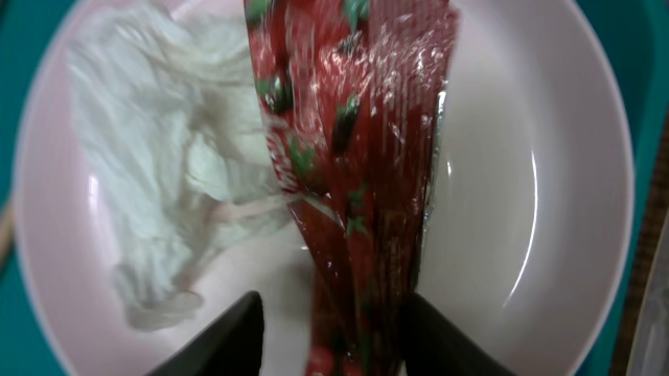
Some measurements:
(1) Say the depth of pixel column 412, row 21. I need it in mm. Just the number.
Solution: 96
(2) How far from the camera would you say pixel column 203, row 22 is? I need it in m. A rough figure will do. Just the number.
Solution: 0.12
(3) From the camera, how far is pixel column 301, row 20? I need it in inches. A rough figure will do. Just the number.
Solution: 4
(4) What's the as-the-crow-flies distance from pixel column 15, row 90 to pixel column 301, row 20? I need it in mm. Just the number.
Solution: 137
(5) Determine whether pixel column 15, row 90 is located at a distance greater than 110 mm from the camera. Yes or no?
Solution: yes
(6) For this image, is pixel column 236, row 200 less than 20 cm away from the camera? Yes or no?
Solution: yes
